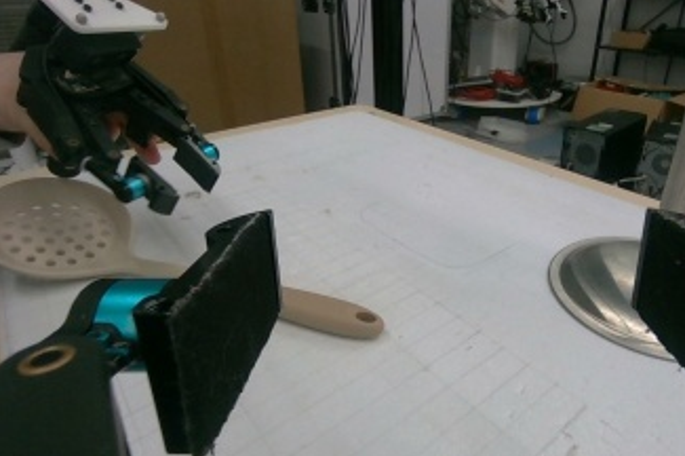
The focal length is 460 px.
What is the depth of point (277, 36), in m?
2.118
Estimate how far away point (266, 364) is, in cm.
27.3
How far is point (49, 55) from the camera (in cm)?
29.3
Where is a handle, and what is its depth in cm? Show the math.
Location: (317, 311)
Endpoints: (327, 330), (336, 297)
Size in the image = sqrt((336 - 327)^2 + (330 - 297)^2) = 34 px
True size ≈ 2.2 cm
Distance from the camera = focal length * true size / size in the image = 460 * 2.2 / 34 = 29.8 cm
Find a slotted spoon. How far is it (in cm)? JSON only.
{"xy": [49, 231], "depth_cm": 36.6}
